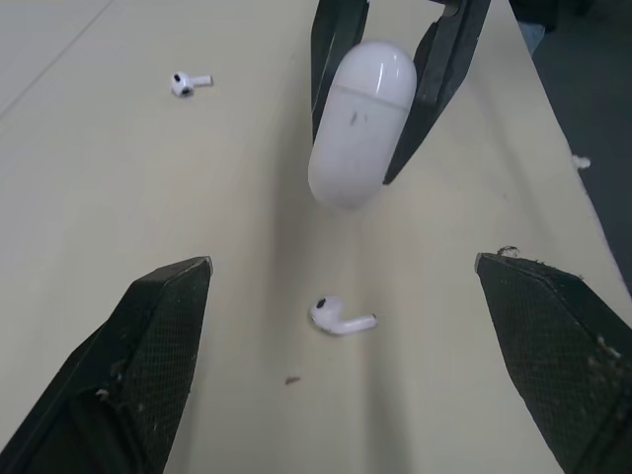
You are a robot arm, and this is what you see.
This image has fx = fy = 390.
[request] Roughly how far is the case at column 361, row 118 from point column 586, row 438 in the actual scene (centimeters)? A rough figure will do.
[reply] 7 centimeters.
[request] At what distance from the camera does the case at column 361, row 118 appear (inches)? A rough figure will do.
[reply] 3 inches.
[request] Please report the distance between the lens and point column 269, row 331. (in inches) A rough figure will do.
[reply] 7 inches.
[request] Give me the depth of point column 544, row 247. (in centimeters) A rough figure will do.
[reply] 21 centimeters.
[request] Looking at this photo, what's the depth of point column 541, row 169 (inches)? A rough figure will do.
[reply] 10 inches.
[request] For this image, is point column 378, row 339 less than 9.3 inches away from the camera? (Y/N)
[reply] Y.
